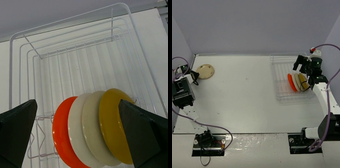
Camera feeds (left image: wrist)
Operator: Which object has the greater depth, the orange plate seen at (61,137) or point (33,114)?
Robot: The orange plate seen at (61,137).
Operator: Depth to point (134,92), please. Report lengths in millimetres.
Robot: 373 millimetres.
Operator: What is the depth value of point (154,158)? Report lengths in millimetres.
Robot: 81 millimetres.
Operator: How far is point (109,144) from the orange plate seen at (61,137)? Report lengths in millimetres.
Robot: 84 millimetres.
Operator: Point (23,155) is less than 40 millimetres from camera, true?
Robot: Nope.
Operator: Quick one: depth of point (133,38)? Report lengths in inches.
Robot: 16.6 inches.
